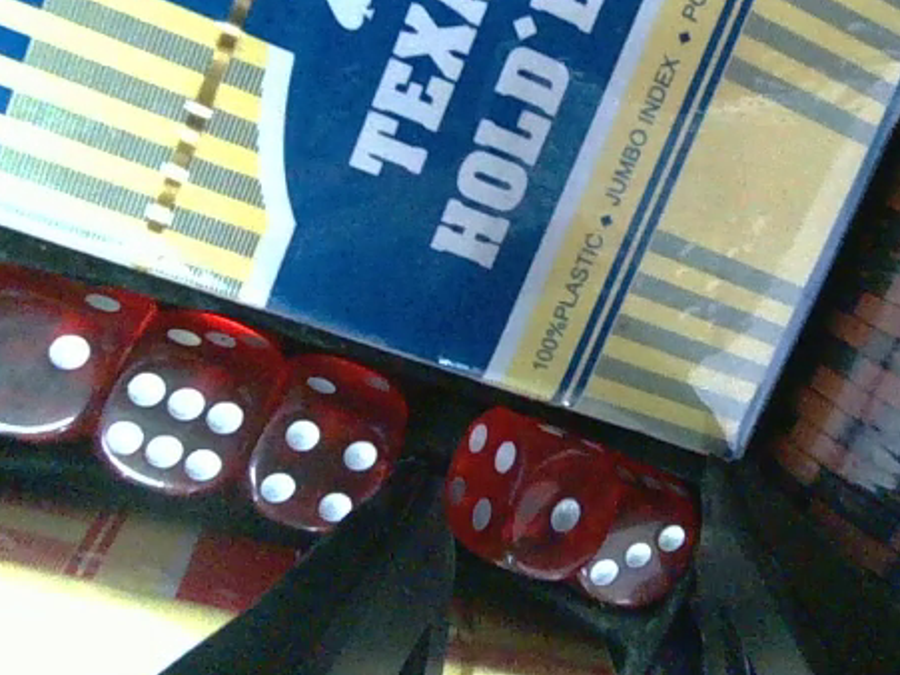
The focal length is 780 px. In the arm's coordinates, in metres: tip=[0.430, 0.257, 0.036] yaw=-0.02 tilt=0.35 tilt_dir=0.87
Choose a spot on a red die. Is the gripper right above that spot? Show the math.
Red die: at (34, 346)
Going straight down, the gripper lands at: (574, 501)
Offset right in the picture ≈ -0.056 m
Offset up in the picture ≈ 0.023 m
Picture right, in the arm's axes = (cos(yaw), sin(yaw)) = (cos(-0.02), sin(-0.02)) = (1.000, -0.020)
Picture up, in the arm's axes = (-sin(yaw), cos(yaw)) = (0.020, 1.000)
Move = offset right · picture right + offset up · picture up = -0.056 · (1.000, -0.020) + 0.023 · (0.020, 1.000) = (-0.056, 0.024) m
Target = tip + move = (0.430, 0.257) + (-0.056, 0.024) = (0.374, 0.281) m
Length of the move = √((-0.056)² + 0.024²) = 0.061 m
Lined up (within 0.02 m)? 0.061 ≥ 0.02, so no
